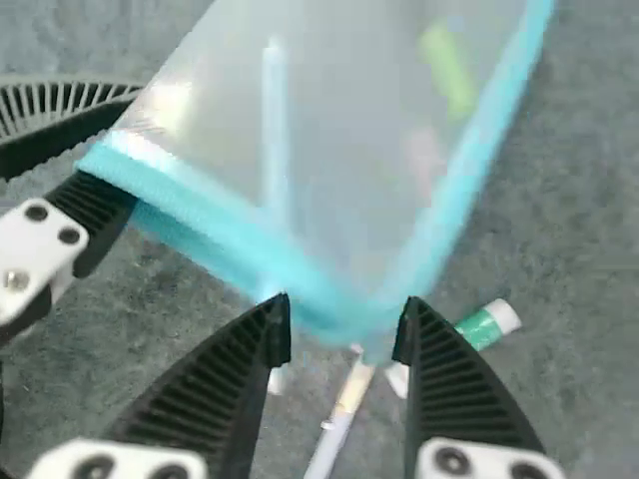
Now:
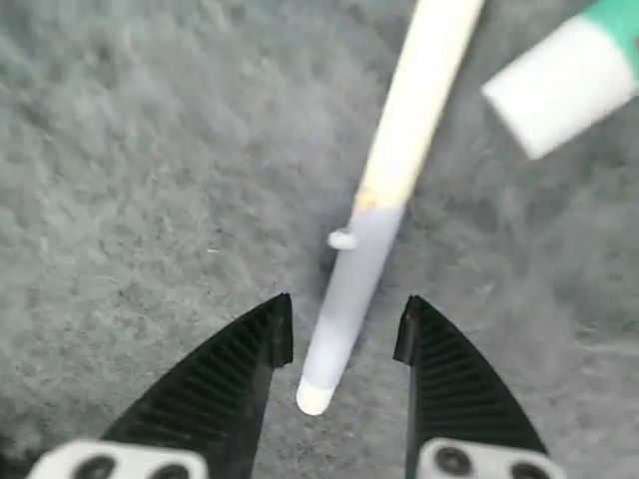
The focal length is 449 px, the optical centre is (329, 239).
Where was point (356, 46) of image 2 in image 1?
[344, 351]
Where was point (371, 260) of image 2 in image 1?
[341, 438]
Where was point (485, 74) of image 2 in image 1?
[389, 365]
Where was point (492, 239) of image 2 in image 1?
[392, 432]
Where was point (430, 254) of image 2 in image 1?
[366, 437]
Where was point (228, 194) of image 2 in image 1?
[281, 401]
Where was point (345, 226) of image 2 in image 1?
[330, 420]
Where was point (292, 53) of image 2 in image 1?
[320, 350]
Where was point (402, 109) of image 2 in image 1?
[359, 377]
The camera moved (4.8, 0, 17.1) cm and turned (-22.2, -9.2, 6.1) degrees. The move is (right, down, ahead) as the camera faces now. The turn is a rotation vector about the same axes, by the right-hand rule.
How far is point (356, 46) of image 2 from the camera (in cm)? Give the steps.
Same point in image 1: (344, 351)
Lens distortion: small
Without the rotation = (344, 351) rotated by (22.2, 9.2, -6.1) degrees = (420, 169)
Shift in y = 169 - 46 = 123 px
Pixels from centre = 169 - 239 = -70 px
Depth = (focal length * move down - pixels from centre * move ahead) / shift = (449 * 0 - (-70) * 17.1) / 123 = (0 - (-1197)) / 123 = 1197 / 123 = 9.7 cm
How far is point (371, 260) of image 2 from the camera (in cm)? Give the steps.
Same point in image 1: (341, 438)
Lens distortion: small
Without the rotation = (341, 438) rotated by (22.2, 9.2, -6.1) degrees = (422, 248)
Shift in x = 422 - 371 = 51 px
Pixels from centre = 422 - 329 = 93 px
Depth = (focal length * move right - pixels from centre * move ahead) / shift = (449 * 4.8 - 93 * 17.1) / 51 = (2155.2 - 1590.3) / 51 = 564.9 / 51 = 11.1 cm
